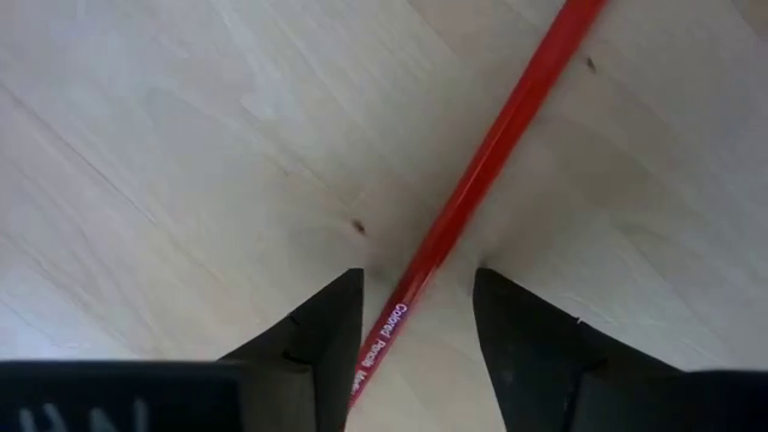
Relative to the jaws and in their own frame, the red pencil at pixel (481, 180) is 1 cm right, 3 cm up and 0 cm back.
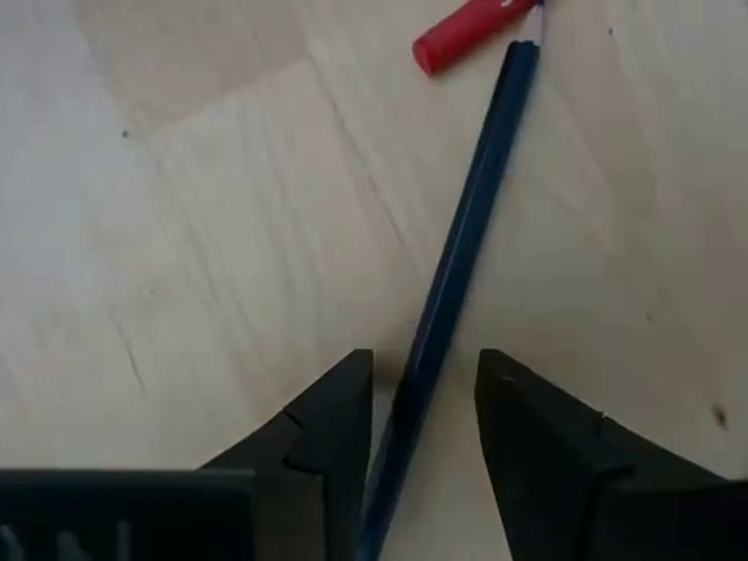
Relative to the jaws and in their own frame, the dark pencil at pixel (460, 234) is 1 cm right, 3 cm up and 1 cm forward.
